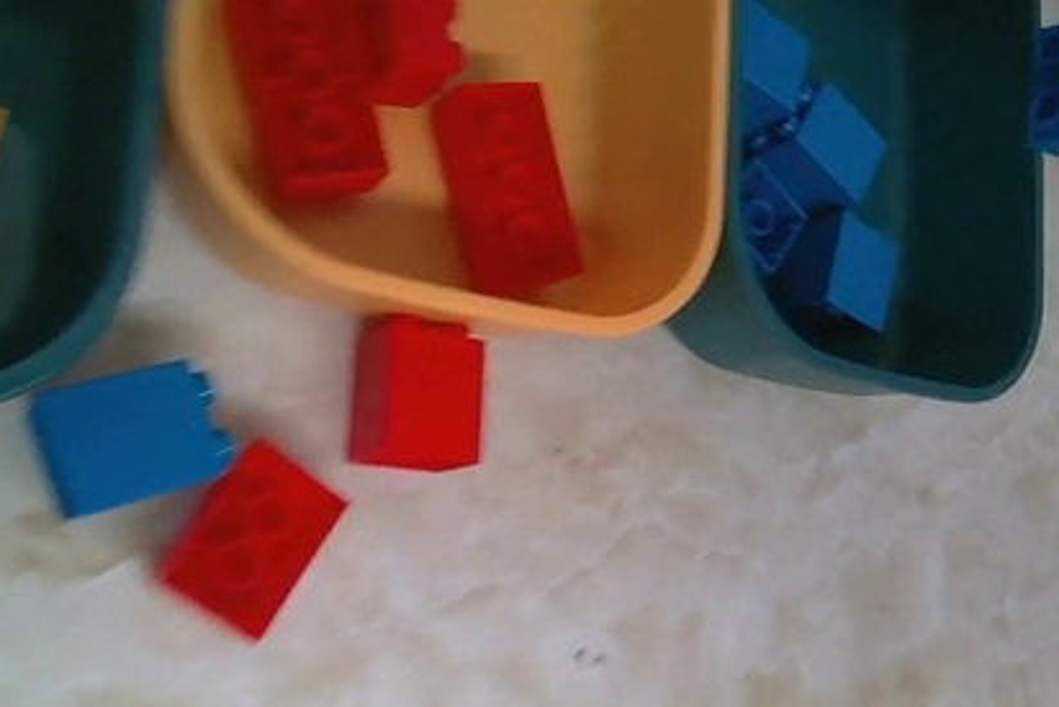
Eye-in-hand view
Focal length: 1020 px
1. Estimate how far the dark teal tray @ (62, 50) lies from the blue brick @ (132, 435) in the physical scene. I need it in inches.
4.4 in
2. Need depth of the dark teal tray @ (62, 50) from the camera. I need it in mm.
274 mm
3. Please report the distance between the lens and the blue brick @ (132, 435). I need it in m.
0.253 m
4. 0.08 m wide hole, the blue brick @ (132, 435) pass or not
Yes
